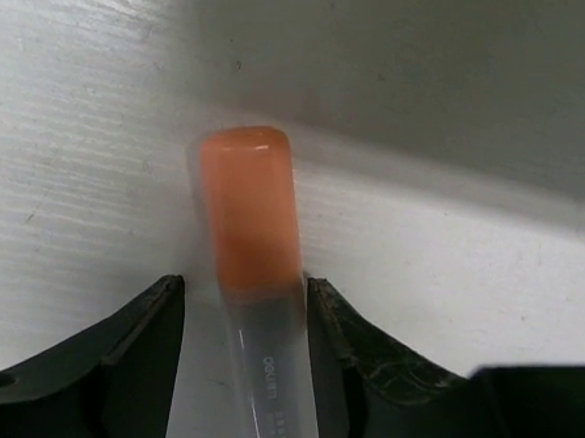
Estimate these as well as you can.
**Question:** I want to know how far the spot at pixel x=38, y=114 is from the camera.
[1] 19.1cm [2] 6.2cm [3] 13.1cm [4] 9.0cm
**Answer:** [3] 13.1cm

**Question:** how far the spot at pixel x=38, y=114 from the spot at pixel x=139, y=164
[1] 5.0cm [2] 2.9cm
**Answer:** [2] 2.9cm

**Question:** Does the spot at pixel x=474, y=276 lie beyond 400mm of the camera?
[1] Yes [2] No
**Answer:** [2] No

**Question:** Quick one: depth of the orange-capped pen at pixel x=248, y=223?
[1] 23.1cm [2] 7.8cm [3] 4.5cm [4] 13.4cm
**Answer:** [4] 13.4cm

